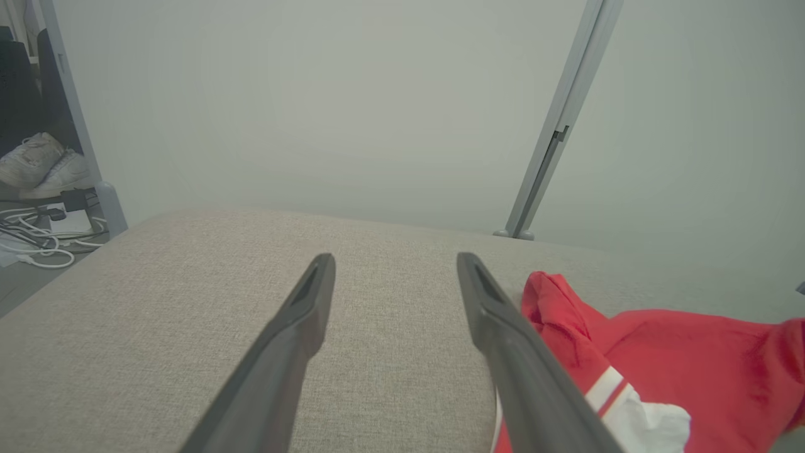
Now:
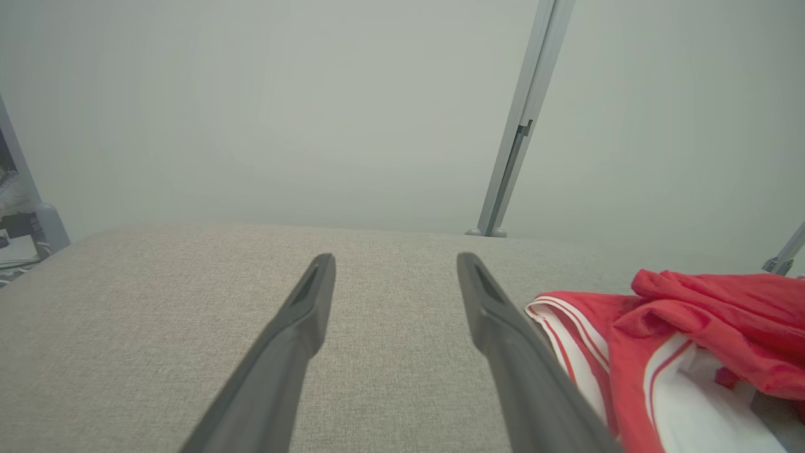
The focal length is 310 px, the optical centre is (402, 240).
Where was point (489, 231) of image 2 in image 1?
[517, 233]
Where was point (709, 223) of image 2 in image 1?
[744, 238]
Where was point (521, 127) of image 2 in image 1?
[556, 132]
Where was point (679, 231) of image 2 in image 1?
[712, 245]
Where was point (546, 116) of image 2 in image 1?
[583, 122]
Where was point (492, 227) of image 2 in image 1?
[519, 229]
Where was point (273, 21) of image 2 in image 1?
[324, 23]
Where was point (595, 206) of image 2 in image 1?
[626, 214]
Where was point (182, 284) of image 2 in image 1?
[245, 264]
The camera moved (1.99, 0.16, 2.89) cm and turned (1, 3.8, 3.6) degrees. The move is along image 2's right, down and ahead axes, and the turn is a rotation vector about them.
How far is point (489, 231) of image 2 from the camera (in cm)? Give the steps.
Same point in image 1: (517, 233)
Lens distortion: small
Corrected for the turn = (517, 233) rotated by (-1, -3.8, -3.6) degrees = (494, 232)
Shift in x = 494 - 489 = 5 px, too small to triangulate
Depth by eye: about 80.1 cm
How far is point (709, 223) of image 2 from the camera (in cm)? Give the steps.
Same point in image 1: (744, 238)
Lens distortion: too large to triangulate
Depth by eye: about 83.6 cm
